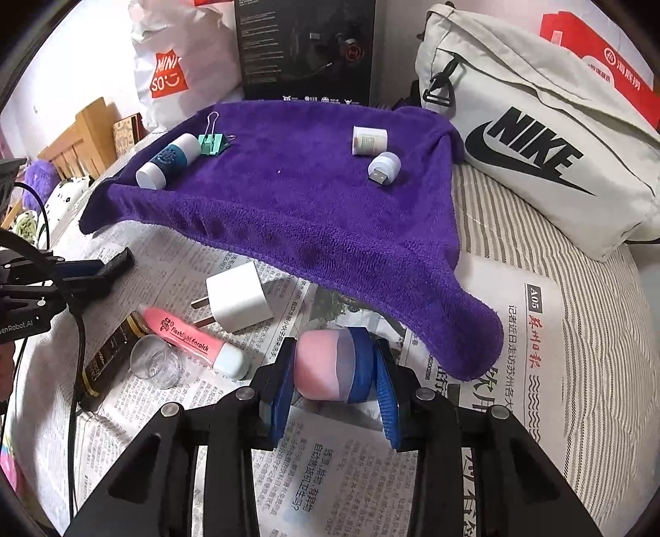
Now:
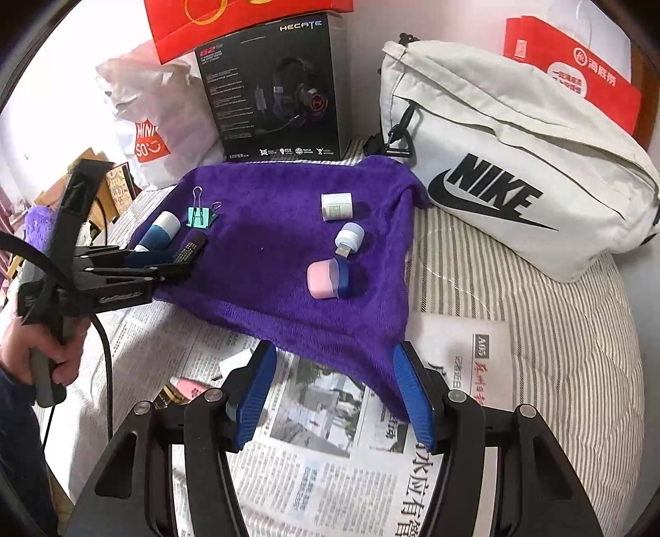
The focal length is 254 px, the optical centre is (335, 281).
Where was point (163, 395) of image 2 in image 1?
[125, 327]
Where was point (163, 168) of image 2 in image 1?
[176, 106]
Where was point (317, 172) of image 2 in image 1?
[347, 111]
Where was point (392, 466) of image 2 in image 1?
hidden
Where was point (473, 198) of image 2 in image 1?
[513, 154]
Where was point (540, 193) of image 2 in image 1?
[581, 154]
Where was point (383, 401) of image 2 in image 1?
[433, 347]
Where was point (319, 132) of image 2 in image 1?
[351, 83]
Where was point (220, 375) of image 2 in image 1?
[204, 300]
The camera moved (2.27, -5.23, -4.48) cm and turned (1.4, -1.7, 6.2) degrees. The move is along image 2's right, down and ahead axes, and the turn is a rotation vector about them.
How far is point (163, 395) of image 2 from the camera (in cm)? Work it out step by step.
Same point in image 1: (125, 327)
Lens distortion: too large to triangulate
Depth by eye: about 16.5 cm
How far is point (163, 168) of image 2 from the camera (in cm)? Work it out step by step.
Same point in image 1: (176, 106)
Lens distortion: too large to triangulate
Depth by eye: about 33.9 cm
